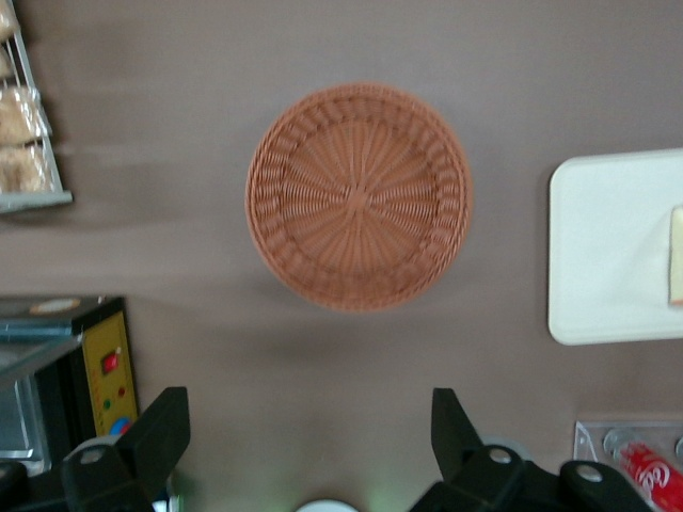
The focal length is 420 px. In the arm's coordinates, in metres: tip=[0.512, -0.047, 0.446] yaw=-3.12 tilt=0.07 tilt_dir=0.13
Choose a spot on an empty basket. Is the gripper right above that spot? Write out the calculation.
Empty basket: pixel (359, 197)
Spot straight below the gripper: (353, 245)
Offset right in the image ≈ 0.007 m
Offset up in the image ≈ 0.068 m
Image right, in the arm's axes = (cos(yaw), sin(yaw)) = (cos(-3.12), sin(-3.12)) = (-1.000, -0.022)
Image up, in the arm's axes = (-sin(yaw), cos(yaw)) = (0.022, -1.000)
Move = offset right * image right + offset up * image up = 0.007 * (-1.000, -0.022) + 0.068 * (0.022, -1.000) = (-0.006, -0.068) m
Target = tip + move = (0.512, -0.047) + (-0.006, -0.068) = (0.506, -0.115) m
Distance to move = sqrt((-0.006)^2 + (-0.068)^2) = 0.068 m
Lined up (within 0.02 m)? 0.068 >= 0.02, so no
